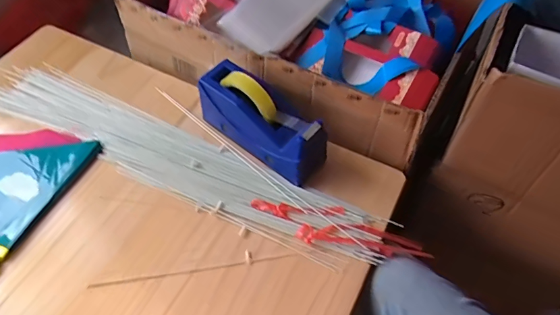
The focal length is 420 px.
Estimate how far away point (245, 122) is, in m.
0.590
